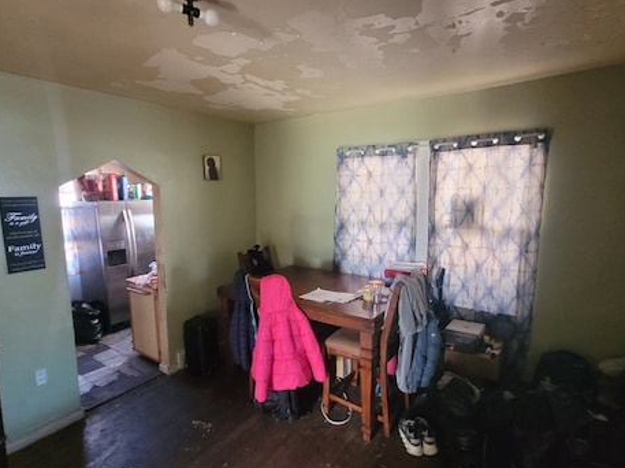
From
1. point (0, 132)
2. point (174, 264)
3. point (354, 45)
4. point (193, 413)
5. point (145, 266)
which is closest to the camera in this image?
point (354, 45)

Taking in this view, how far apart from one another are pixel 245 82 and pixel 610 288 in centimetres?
288

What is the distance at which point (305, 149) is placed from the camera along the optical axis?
3501mm

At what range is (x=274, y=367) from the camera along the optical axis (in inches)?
92.7

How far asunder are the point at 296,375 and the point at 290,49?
2074 millimetres

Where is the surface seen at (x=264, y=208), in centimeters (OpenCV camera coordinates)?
(-58, -30, 393)

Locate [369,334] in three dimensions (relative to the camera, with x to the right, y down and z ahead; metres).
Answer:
(0.37, 0.66, 2.17)

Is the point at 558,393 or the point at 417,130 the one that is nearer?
the point at 558,393

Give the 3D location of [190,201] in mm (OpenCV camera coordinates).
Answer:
(-1208, -318, 3236)

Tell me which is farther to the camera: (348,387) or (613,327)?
(348,387)

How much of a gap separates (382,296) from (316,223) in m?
1.27

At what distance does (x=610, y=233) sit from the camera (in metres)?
2.22

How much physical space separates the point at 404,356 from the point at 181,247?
2.23 meters

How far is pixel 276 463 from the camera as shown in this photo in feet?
6.87

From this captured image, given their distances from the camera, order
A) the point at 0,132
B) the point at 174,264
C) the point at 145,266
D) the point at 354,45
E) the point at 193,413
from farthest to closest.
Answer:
1. the point at 145,266
2. the point at 174,264
3. the point at 193,413
4. the point at 0,132
5. the point at 354,45

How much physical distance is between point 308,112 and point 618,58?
2.31m

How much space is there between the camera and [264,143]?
3805 millimetres

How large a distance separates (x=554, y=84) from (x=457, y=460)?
8.34 ft

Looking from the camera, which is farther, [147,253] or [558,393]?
[147,253]

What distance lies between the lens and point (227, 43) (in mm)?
1686

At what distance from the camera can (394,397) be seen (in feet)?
8.60

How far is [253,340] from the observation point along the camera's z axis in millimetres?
2549

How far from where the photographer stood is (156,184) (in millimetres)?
2935
